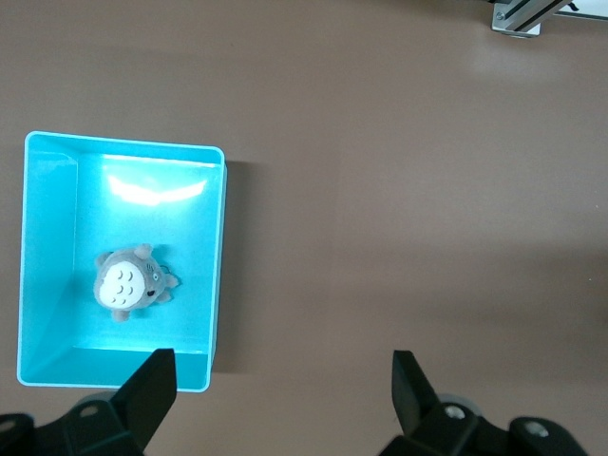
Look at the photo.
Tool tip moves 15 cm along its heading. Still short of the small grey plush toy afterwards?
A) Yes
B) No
A
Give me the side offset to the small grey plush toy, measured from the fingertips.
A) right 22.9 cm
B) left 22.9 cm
B
